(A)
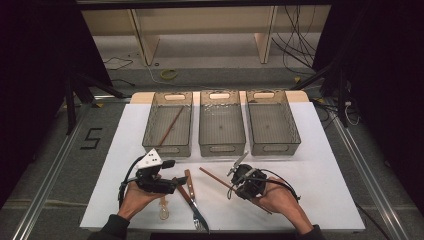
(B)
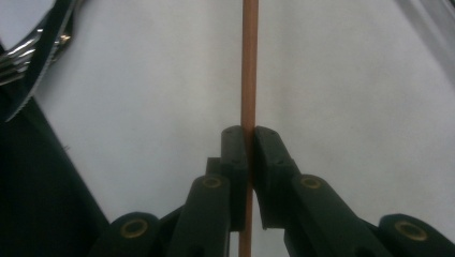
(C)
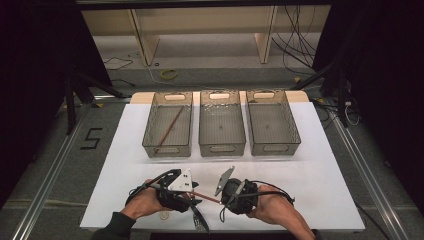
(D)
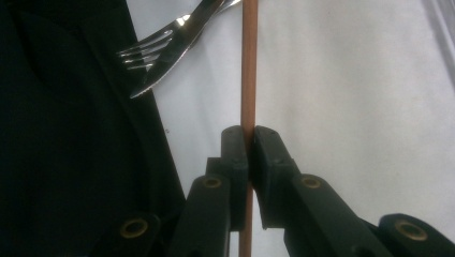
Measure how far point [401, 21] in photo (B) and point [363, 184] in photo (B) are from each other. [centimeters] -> 10.1 centimetres
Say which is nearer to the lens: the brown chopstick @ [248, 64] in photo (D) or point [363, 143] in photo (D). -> The brown chopstick @ [248, 64] in photo (D)
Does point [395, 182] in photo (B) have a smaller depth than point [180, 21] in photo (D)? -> Yep
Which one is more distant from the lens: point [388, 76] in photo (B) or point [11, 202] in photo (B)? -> Point [11, 202] in photo (B)
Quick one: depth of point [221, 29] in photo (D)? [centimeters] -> 17.2 centimetres
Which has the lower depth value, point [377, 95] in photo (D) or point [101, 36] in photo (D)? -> Point [377, 95] in photo (D)
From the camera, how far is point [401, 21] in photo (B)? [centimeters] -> 13.9 centimetres
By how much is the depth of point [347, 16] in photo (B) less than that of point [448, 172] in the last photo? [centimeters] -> 3.5 centimetres
